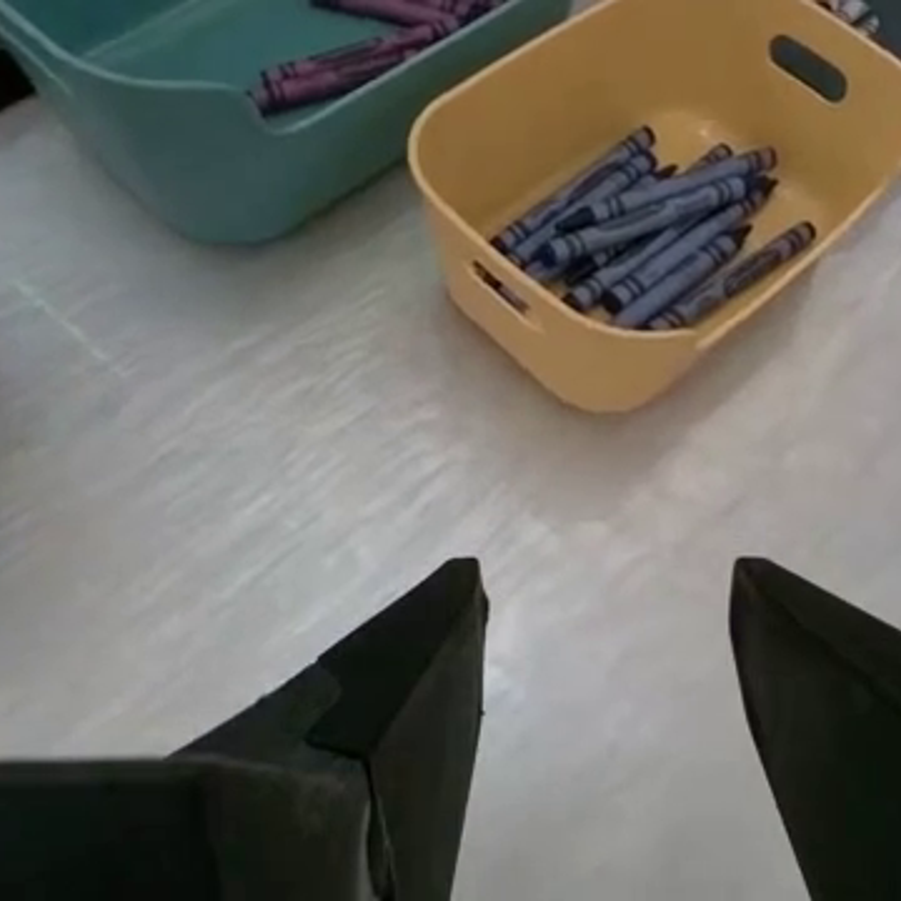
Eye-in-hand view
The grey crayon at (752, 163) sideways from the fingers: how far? 0.070 metres to the right
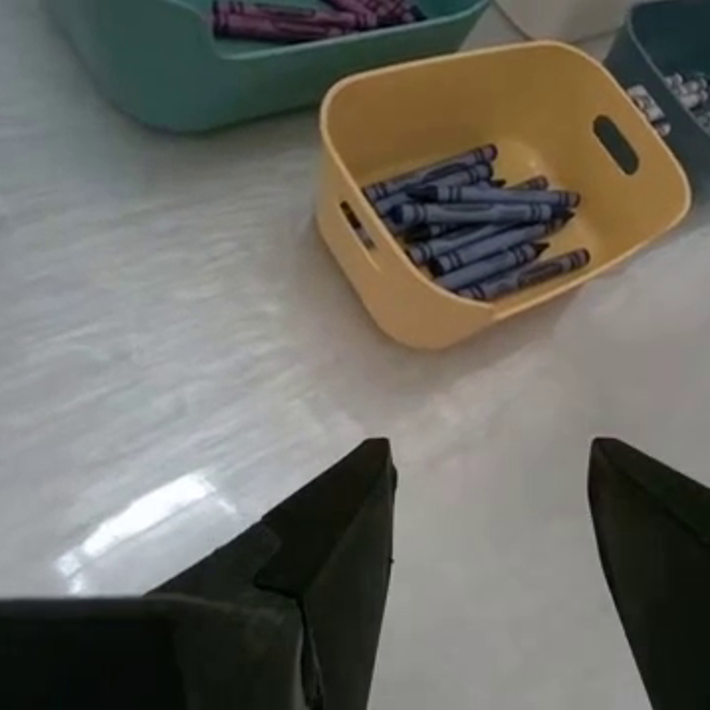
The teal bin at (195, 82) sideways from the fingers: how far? 0.100 metres to the left
